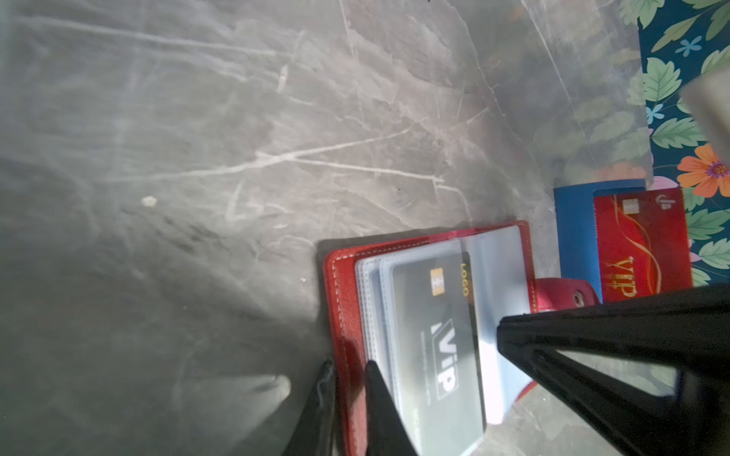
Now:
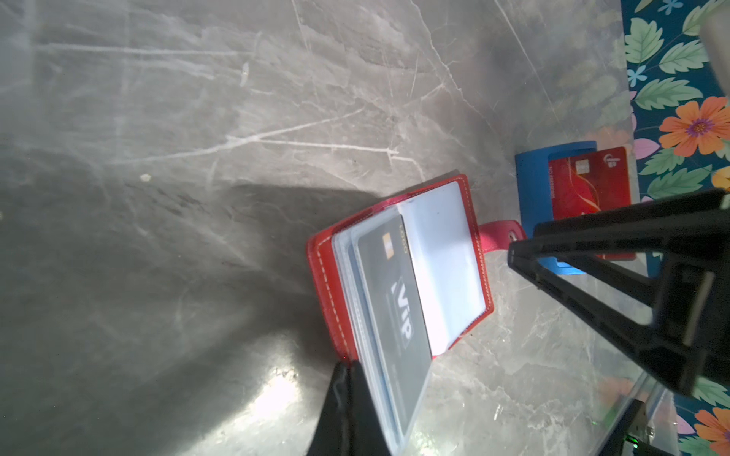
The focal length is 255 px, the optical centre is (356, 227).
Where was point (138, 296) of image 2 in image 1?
[123, 366]
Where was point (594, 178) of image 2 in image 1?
[645, 219]
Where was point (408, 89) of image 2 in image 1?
[455, 110]
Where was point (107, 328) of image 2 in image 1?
[74, 415]
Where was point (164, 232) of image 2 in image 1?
[167, 275]
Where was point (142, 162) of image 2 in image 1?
[146, 181]
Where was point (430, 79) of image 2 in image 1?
[476, 102]
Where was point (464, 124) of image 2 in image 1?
[507, 152]
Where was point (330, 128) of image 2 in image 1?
[375, 149]
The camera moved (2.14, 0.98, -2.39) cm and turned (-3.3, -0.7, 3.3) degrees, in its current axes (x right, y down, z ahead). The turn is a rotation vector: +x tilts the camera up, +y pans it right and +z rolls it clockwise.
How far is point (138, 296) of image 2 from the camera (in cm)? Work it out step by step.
In image 1: (123, 366)
Lens distortion: small, but non-square pixels can throw off triangulation
Estimated depth: about 9.3 cm
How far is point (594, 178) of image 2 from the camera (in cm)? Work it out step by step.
In image 1: (645, 219)
Lens distortion: small
Without the rotation = (645, 219) rotated by (3.3, 0.7, -3.3) degrees = (652, 187)
Disparity in x = 652 - 594 = 58 px
Pixels from centre = 652 - 356 = 296 px
Depth = (focal length * move right - pixels from centre * move ahead) / disparity = (255 * 2.14 - 296 * (-2.39)) / 58 = (545.7 - (-707.44)) / 58 = 1253.14 / 58 = 21.6 cm
